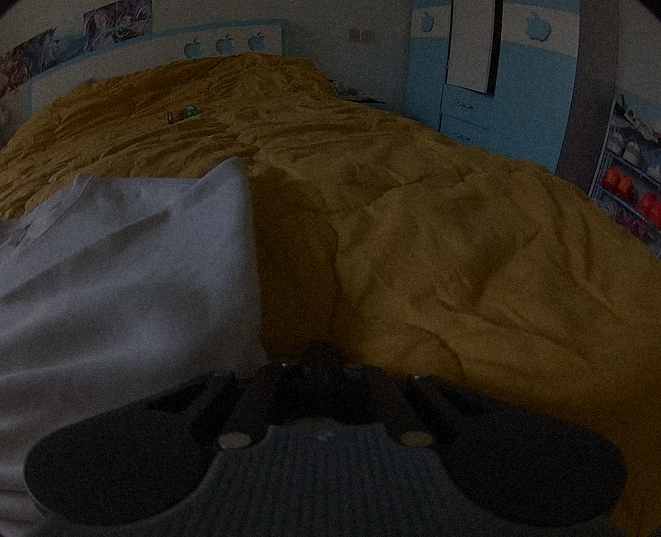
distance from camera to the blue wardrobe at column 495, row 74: 102.9 cm
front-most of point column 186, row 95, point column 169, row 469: point column 169, row 469
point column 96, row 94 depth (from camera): 85.0 cm
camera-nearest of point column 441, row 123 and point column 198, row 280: point column 198, row 280
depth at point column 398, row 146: 34.4 cm
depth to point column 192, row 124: 47.0 cm
